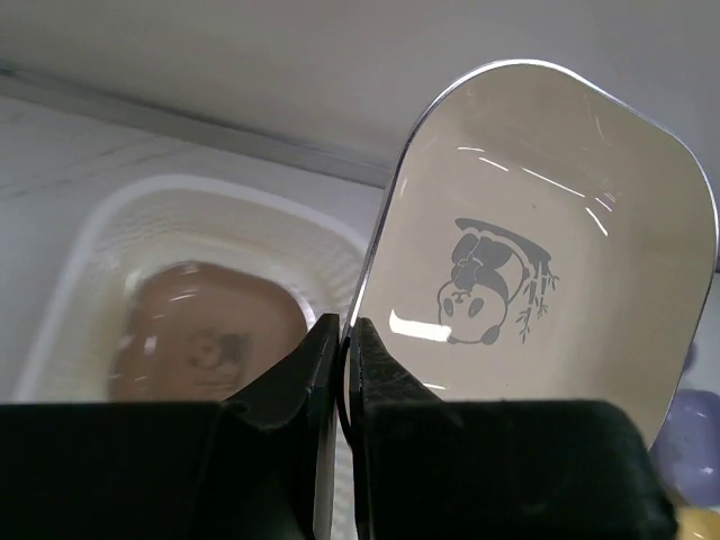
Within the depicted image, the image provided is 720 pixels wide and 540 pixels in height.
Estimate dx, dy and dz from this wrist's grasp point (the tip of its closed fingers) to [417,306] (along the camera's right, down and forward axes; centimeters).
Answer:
(2.6, -0.5, 1.1)

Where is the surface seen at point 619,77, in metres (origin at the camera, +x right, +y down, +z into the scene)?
(0.207, -0.161, 0.351)

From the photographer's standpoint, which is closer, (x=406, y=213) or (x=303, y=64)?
(x=406, y=213)

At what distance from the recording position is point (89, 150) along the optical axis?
39.0cm

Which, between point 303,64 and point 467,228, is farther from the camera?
point 303,64

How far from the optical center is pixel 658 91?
1.196 ft

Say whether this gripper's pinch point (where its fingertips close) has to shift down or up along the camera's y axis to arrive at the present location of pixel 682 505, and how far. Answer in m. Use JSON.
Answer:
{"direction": "down", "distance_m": 0.283}

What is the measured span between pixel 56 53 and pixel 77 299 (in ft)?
0.718

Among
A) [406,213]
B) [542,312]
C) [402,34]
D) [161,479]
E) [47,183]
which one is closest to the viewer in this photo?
[161,479]

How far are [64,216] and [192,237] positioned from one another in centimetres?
10.8

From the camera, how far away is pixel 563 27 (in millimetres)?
307

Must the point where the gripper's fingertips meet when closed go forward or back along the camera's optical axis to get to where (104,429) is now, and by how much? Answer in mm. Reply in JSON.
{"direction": "back", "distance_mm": 117}

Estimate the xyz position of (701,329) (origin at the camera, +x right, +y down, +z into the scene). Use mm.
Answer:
(534, 83, 688)

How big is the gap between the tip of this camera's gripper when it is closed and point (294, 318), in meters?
0.249

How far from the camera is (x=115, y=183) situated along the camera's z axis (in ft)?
1.289

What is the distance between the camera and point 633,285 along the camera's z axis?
0.200 meters

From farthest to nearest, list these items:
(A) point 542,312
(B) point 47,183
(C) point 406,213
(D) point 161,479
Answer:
1. (B) point 47,183
2. (A) point 542,312
3. (C) point 406,213
4. (D) point 161,479

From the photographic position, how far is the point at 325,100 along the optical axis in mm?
407

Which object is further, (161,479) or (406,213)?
(406,213)

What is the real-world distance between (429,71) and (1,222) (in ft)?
1.207

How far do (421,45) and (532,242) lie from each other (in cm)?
22.5

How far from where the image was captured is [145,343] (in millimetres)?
355

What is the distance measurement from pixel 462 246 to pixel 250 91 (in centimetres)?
31.5

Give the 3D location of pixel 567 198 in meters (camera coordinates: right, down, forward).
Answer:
(0.086, -0.033, 0.184)

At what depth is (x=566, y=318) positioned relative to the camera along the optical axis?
0.624 ft

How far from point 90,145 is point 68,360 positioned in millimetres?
196

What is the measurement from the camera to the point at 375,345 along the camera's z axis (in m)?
0.112
